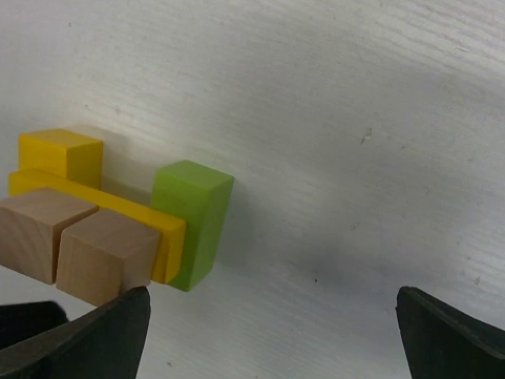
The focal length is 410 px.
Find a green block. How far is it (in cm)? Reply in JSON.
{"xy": [190, 191], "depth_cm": 16.1}
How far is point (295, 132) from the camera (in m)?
0.17
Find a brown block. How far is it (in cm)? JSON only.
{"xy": [32, 219], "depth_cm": 14.0}
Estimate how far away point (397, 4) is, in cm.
14.2
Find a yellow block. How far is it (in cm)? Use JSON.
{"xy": [62, 152], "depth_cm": 17.0}
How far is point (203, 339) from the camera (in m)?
0.21
